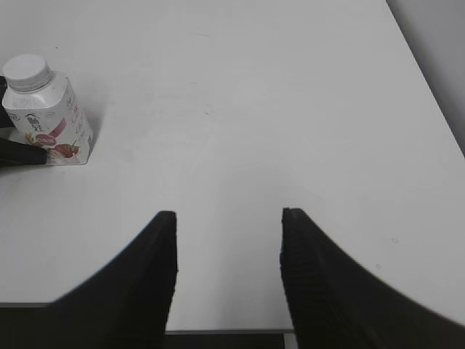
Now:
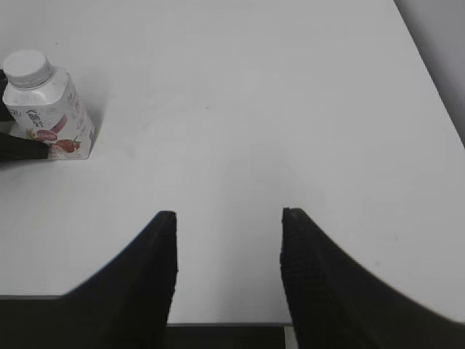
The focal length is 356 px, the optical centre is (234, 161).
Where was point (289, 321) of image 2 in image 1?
[289, 325]
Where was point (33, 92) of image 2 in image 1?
[33, 96]
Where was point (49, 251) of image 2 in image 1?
[46, 256]
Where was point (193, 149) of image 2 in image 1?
[192, 153]
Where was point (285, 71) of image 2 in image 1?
[283, 77]
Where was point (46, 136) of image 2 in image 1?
[44, 140]
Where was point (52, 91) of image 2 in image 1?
[52, 94]
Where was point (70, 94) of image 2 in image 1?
[69, 98]
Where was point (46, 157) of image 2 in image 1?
[44, 162]
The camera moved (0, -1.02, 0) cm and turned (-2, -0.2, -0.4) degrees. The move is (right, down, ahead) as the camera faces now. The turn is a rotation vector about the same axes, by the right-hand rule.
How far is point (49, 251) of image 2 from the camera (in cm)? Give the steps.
In image 1: (46, 256)
Lens distortion: small
Without the rotation = (46, 256) rotated by (2, 0.2, 0.4) degrees = (49, 241)
Disparity in y = 241 - 251 = -10 px
Pixels from centre = 241 - 161 = 80 px
Depth = (focal length * move down - pixels from centre * move ahead) / disparity = (356 * (-1.02) - 80 * 0) / (-10) = (-363.12 - 0) / (-10) = -363.12 / (-10) = 36.3 cm
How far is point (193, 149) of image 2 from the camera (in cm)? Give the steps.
In image 1: (192, 153)
Lens distortion: small
Without the rotation = (192, 153) rotated by (2, 0.2, 0.4) degrees = (193, 140)
Disparity in y = 140 - 149 = -9 px, too small to triangulate
Depth by eye ≈ 43.3 cm
